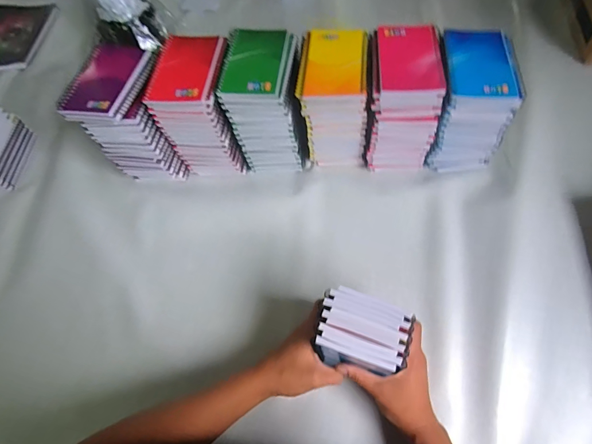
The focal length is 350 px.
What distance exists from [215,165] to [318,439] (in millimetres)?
430

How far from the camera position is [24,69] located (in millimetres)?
794

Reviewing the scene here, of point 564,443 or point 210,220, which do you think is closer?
point 564,443

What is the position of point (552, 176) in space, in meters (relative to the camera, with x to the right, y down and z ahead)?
(0.412, -0.073, 0.524)

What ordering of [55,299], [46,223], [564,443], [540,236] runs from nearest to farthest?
1. [564,443]
2. [540,236]
3. [55,299]
4. [46,223]

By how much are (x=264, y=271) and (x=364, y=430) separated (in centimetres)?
24.5

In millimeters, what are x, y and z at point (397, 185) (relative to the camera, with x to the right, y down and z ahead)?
(165, -59, 548)

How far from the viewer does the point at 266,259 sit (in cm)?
52.7

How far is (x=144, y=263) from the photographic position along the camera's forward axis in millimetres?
548

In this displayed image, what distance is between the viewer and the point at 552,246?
1.522ft

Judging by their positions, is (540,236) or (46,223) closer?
(540,236)

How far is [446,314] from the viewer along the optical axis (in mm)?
448

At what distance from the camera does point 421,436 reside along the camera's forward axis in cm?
35.4

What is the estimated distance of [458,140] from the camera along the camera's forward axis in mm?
498

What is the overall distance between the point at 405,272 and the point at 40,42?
94.3cm

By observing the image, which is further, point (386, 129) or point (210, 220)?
point (210, 220)

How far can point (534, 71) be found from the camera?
0.624 metres

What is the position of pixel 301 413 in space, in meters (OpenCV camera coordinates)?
(0.008, 0.231, 0.415)

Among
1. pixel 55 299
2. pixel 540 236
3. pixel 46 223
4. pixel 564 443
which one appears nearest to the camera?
pixel 564 443

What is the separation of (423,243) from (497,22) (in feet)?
1.810

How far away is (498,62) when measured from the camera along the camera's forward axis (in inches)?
17.22

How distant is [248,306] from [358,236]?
0.191 metres

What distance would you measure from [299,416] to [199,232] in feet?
1.014
